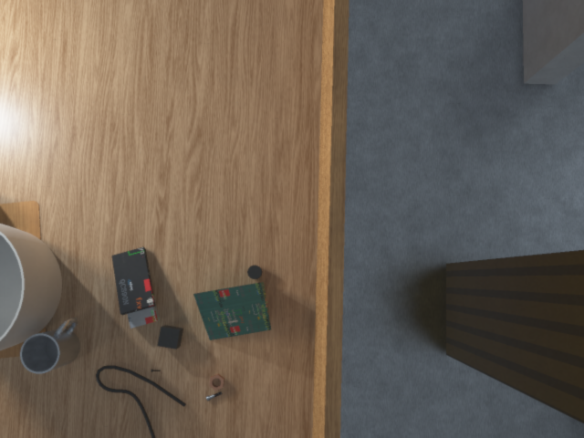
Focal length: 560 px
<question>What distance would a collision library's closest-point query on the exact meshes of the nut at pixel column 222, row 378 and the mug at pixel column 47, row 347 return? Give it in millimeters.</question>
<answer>255</answer>
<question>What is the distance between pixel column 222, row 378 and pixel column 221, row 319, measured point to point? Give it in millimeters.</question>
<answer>113</answer>
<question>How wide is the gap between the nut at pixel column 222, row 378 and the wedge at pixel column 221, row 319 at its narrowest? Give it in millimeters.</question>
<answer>63</answer>
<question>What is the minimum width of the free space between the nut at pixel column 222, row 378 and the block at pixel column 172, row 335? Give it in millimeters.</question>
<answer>82</answer>
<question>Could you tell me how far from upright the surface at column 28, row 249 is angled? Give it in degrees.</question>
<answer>2</answer>
